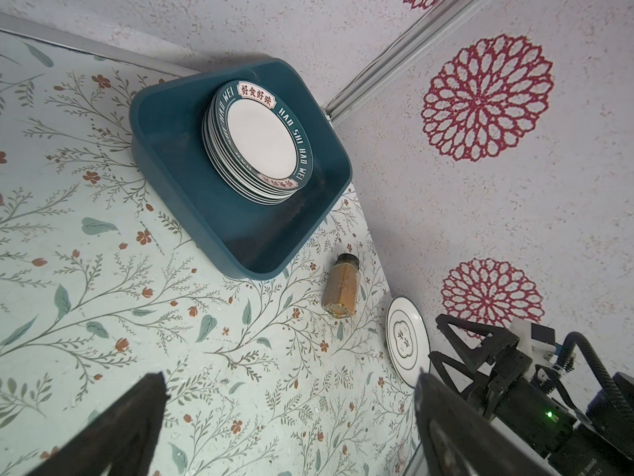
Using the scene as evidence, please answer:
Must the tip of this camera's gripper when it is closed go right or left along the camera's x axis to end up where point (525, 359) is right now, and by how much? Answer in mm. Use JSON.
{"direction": "right", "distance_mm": 260}

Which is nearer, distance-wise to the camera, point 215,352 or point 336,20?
point 215,352

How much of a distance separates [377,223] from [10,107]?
68.4 cm

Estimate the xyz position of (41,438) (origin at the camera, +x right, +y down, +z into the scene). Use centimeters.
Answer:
(-22.7, 15.5, 19.4)

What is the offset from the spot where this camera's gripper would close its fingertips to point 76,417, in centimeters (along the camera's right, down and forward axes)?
(-20.1, 9.9, 11.9)

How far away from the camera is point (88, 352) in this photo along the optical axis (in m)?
0.23

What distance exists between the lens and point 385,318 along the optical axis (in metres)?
0.60

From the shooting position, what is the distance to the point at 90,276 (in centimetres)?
24.6

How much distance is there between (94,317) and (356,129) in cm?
67.7

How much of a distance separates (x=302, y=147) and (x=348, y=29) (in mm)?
248

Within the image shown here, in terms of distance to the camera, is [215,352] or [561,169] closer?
[215,352]

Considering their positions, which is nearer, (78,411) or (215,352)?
(78,411)

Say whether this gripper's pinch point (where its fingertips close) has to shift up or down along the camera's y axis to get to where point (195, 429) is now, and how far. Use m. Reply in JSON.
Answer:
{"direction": "down", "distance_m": 0.145}

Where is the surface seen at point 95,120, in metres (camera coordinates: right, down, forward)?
(-0.264, -0.131, 0.287)

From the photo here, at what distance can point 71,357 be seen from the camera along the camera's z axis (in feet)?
0.72

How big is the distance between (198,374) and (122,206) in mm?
202

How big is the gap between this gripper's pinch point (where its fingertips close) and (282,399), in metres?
0.32

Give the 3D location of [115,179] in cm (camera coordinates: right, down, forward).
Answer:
(-23.7, -6.4, 28.7)

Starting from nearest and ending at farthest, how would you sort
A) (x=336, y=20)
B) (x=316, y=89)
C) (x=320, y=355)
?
(x=320, y=355), (x=336, y=20), (x=316, y=89)

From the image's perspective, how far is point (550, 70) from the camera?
49.3 cm

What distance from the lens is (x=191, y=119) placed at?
36.5 cm

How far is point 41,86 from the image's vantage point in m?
0.26

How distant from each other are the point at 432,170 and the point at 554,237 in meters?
0.24

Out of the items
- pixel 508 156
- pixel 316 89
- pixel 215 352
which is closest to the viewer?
pixel 215 352

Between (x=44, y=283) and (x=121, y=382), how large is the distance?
0.11 metres

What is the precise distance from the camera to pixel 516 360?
0.35 m

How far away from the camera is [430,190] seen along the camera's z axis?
638 mm
